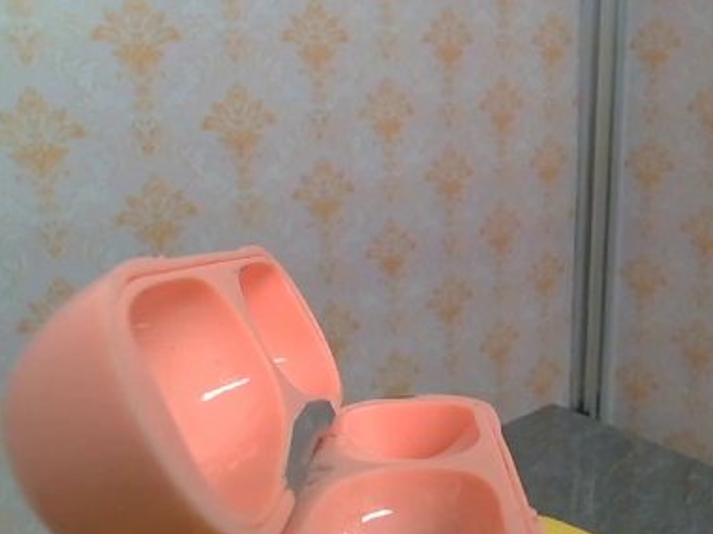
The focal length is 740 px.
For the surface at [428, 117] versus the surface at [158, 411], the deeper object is the surface at [428, 117].
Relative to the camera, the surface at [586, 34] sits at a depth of 76.9 cm.
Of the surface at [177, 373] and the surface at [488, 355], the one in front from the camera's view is the surface at [177, 373].
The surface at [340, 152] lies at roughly 62.4 cm from the camera.
